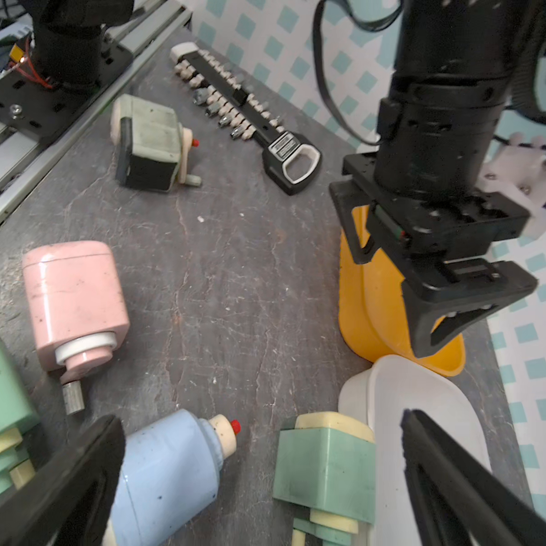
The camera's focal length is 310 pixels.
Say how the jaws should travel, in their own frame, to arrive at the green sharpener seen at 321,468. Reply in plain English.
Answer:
Go 4.5 cm right, 14.1 cm down and 7.8 cm forward.
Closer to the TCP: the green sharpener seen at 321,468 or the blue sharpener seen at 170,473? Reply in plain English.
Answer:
The blue sharpener, it's closer.
